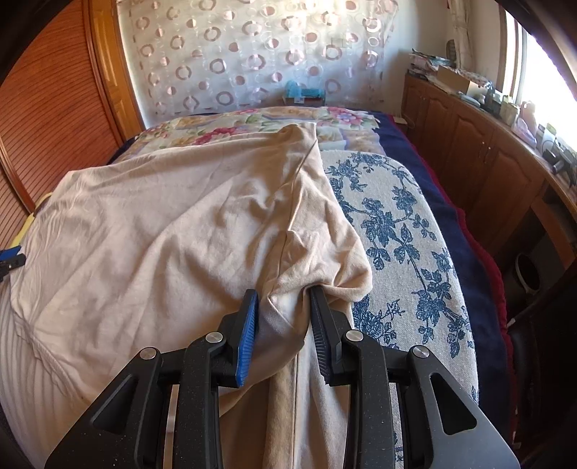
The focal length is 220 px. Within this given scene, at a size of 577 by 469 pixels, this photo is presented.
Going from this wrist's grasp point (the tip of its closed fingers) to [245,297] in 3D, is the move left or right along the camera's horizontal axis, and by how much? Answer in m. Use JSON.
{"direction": "left", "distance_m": 0.020}

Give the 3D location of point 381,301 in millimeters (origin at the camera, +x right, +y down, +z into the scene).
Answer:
(61, 38, 123)

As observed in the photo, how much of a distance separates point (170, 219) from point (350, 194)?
0.534 ft

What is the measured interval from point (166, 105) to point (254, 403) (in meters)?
2.285

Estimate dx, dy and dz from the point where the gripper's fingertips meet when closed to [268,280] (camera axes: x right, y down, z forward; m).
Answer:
(-0.009, -0.013, -0.005)

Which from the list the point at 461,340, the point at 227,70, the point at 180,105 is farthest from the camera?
the point at 180,105

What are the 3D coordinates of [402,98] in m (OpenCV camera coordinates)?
(1.059, -1.245, 1.466)

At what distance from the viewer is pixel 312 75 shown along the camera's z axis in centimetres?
143.9

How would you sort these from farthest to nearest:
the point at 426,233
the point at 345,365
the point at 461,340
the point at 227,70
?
1. the point at 227,70
2. the point at 426,233
3. the point at 461,340
4. the point at 345,365

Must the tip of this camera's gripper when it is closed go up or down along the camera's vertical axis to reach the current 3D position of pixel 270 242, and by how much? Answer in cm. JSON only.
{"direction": "up", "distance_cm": 3.4}

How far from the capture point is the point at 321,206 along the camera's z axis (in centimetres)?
15.7

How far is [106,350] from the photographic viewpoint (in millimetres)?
103

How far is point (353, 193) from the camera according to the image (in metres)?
0.188

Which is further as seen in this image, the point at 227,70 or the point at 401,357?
the point at 227,70

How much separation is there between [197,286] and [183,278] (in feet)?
0.043

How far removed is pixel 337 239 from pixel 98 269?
0.204 meters

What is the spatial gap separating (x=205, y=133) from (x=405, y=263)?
43.45 inches

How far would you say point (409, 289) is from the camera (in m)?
0.125

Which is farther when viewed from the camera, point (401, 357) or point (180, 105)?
point (180, 105)

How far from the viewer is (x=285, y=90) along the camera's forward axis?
153.8 cm

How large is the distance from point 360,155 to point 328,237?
0.141m

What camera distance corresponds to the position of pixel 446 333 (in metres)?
0.101

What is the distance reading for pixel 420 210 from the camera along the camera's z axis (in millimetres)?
168

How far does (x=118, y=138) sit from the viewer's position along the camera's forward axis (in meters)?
0.941

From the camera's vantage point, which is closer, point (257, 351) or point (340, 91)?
point (257, 351)

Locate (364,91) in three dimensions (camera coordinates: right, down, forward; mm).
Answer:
(682, -1230, 1465)

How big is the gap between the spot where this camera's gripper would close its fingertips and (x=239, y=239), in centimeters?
5.2
